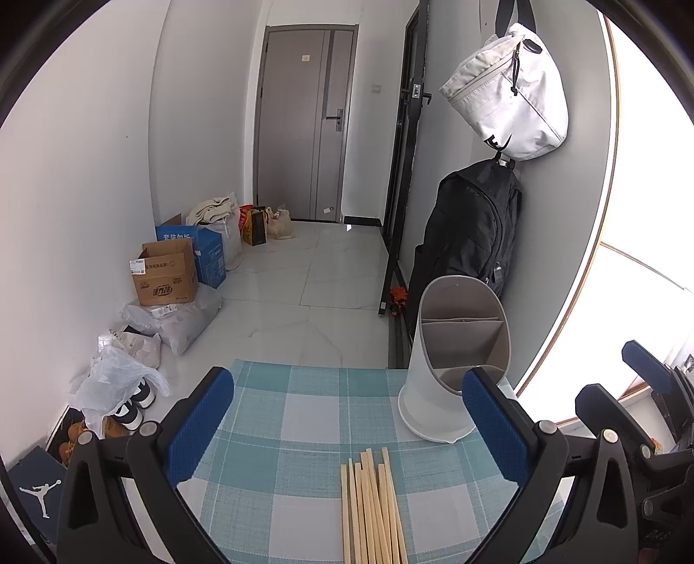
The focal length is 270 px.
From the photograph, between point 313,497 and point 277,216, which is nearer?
point 313,497

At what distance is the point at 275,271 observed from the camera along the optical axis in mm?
1532

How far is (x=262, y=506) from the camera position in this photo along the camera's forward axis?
0.198 m

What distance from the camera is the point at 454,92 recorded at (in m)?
0.323

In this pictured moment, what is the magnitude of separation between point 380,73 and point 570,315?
240.5cm

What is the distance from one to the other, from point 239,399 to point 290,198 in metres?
2.369

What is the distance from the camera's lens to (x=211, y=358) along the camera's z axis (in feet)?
2.947

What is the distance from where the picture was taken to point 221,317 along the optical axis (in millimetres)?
1111

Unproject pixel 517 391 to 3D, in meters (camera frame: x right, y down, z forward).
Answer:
(0.351, 0.195, 0.443)

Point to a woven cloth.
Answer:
(299, 417)

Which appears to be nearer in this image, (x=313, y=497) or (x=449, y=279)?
(x=313, y=497)

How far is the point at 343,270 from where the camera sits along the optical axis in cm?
161.5

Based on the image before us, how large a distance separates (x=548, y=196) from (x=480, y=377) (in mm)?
464

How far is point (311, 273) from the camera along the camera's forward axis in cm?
155.3

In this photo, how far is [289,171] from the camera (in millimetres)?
2250

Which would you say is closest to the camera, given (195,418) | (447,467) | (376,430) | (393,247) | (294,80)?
(195,418)

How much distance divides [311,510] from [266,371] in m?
0.210

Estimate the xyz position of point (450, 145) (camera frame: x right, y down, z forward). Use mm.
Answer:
(385, -558, 820)
